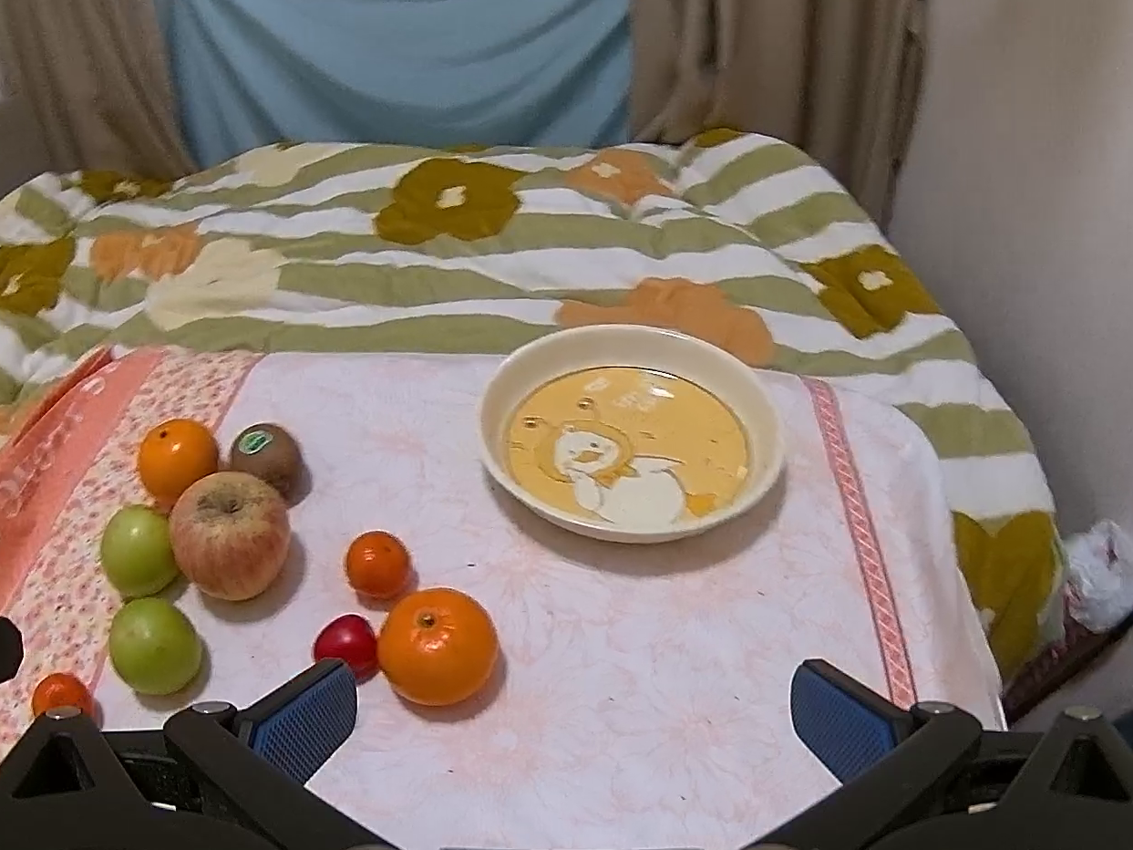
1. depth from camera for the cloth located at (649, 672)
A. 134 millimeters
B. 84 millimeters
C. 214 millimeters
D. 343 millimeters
D
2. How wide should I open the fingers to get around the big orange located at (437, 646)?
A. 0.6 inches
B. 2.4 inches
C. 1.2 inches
B
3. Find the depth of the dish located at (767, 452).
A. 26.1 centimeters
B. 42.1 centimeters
B
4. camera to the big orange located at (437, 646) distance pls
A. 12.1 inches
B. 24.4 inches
A
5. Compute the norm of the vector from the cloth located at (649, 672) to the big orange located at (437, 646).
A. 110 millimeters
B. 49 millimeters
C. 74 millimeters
A
